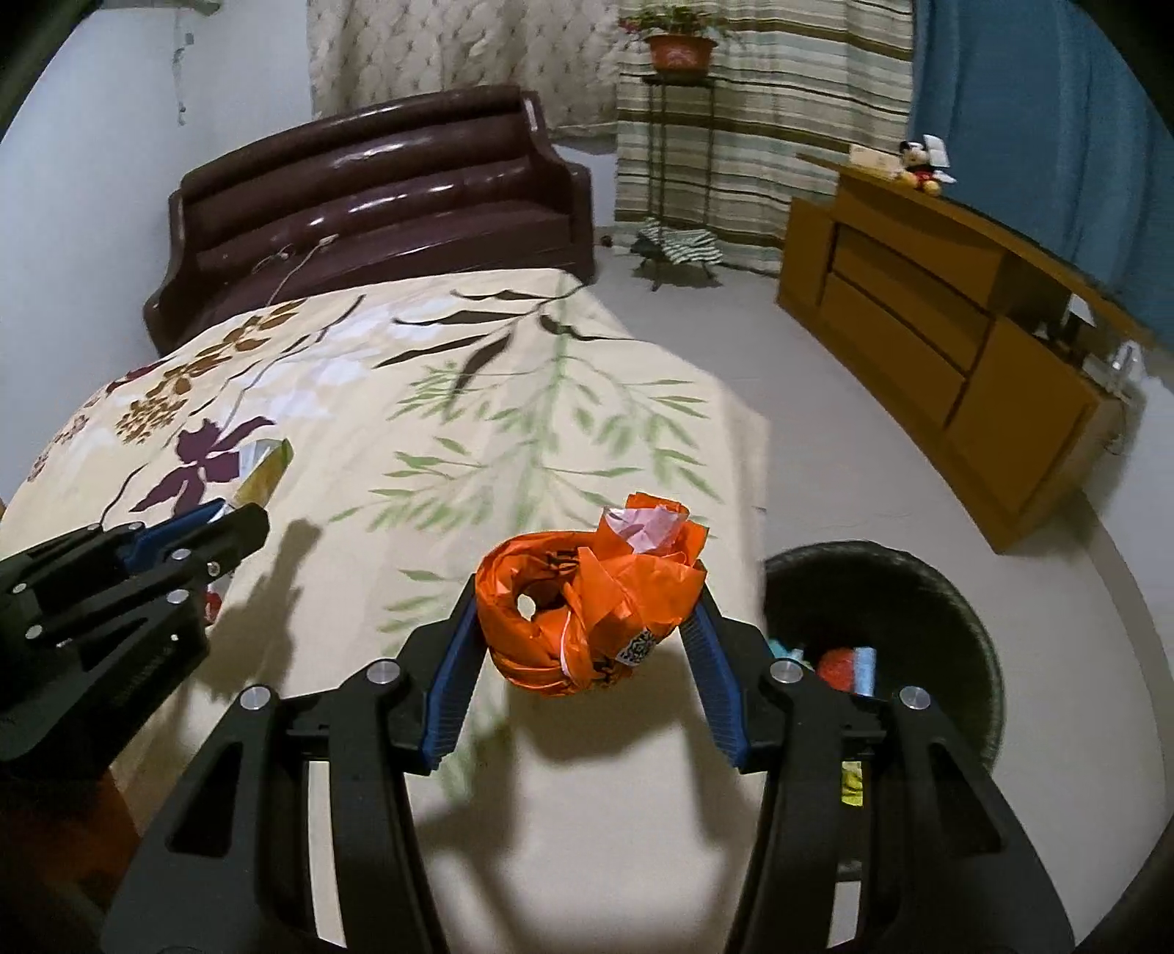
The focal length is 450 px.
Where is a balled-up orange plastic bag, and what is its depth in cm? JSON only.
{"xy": [609, 591], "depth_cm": 9.1}
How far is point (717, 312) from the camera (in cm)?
165.3
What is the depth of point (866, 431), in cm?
113.4
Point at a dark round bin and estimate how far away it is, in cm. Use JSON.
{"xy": [845, 591], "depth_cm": 31.5}
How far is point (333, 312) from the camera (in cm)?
41.3
